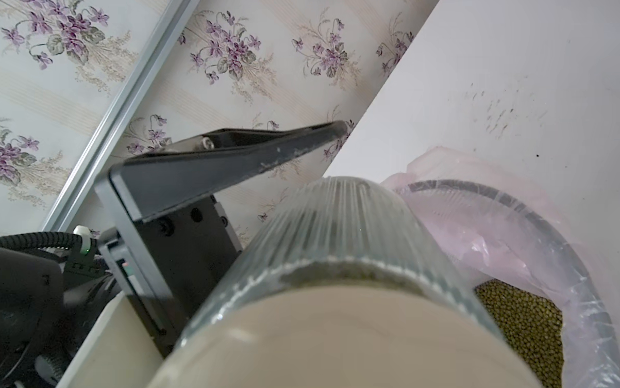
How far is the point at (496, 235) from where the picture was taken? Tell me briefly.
Depth: 26.0 centimetres.
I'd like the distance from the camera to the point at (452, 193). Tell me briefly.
Looks like 25.7 centimetres.
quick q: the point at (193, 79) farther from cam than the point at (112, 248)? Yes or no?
yes
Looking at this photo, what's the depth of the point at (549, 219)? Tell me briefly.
About 20.2 centimetres from the camera.
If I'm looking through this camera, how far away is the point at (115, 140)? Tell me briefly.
About 58.6 centimetres.
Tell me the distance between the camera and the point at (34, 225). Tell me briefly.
Around 62.0 centimetres.
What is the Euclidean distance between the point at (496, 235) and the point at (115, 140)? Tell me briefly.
About 56.9 centimetres apart.
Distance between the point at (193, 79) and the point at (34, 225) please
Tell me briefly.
Approximately 34.5 centimetres.
